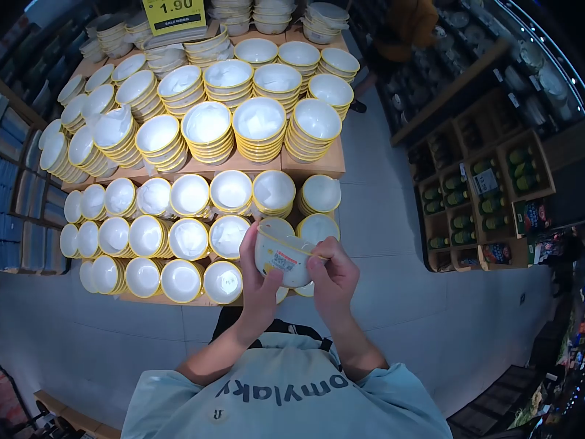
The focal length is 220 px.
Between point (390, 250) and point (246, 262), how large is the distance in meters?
1.964

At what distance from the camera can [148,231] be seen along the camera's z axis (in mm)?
564

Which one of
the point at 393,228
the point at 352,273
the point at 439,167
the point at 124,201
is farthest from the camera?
the point at 393,228

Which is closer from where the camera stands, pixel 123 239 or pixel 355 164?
pixel 123 239

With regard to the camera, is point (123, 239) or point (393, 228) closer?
point (123, 239)

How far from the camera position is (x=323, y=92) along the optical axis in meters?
0.542

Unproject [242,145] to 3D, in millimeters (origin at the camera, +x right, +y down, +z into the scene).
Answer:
(-124, -189, 533)

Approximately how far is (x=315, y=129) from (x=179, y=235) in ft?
1.562

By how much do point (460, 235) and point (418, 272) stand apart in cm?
62.4

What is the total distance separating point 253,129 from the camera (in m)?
0.487

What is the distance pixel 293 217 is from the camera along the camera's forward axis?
70.8 centimetres

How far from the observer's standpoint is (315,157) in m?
0.559

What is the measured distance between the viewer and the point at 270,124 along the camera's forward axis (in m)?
0.488

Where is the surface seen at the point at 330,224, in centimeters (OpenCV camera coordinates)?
(11.0, 1.4, 64.5)

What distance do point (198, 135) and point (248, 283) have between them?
38.9 centimetres

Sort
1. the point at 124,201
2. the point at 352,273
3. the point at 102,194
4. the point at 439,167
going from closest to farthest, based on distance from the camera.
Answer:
the point at 352,273 → the point at 102,194 → the point at 124,201 → the point at 439,167

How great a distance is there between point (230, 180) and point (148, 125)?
30.9cm

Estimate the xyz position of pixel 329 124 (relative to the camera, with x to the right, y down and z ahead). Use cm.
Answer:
(9.1, -23.2, 50.6)

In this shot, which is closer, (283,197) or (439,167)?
(283,197)

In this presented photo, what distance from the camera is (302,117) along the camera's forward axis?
53.6 cm

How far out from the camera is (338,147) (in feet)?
2.169

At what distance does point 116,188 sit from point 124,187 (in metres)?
0.038

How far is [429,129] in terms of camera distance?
1.656 m
